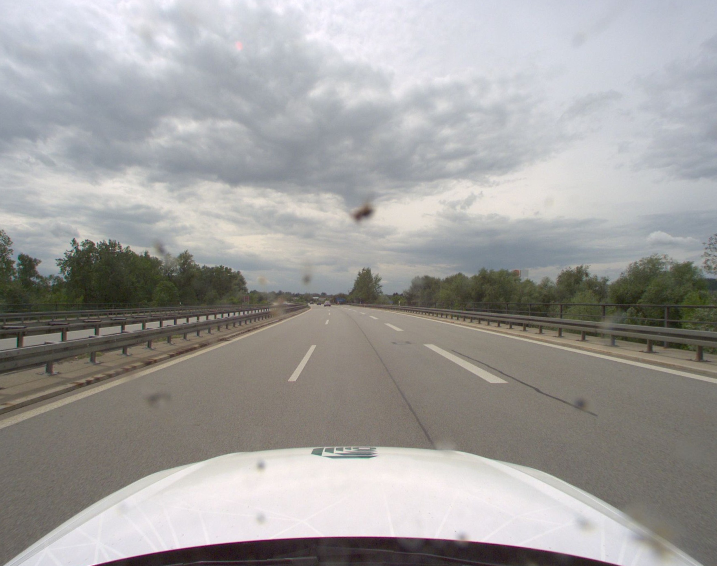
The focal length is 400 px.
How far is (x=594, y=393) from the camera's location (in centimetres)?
615

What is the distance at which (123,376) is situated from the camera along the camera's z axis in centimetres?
823

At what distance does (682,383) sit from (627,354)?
127 inches

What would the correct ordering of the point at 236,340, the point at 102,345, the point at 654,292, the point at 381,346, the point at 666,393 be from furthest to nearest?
the point at 654,292 → the point at 236,340 → the point at 381,346 → the point at 102,345 → the point at 666,393

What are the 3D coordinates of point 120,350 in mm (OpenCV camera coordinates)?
(-6609, 1855, 10556)

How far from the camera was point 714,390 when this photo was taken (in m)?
6.18

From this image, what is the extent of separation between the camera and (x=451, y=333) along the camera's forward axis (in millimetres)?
16943

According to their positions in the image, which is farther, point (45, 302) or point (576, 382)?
point (45, 302)

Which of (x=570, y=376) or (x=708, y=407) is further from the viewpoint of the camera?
(x=570, y=376)

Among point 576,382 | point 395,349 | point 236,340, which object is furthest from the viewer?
point 236,340

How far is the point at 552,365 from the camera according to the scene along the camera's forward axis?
349 inches

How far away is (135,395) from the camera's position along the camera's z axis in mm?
6410

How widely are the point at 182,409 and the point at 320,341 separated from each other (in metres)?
9.15

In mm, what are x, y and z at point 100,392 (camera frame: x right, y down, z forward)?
(-4618, 1919, 6732)

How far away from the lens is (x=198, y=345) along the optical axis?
13.3 m

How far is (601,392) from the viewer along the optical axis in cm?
622

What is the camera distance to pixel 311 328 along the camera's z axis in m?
21.8

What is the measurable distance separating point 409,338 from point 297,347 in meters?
4.62

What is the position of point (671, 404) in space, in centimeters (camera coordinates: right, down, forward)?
(414, 161, 543)

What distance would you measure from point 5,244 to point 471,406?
78270 millimetres

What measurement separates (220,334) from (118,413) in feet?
38.1

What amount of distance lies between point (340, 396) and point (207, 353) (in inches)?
284
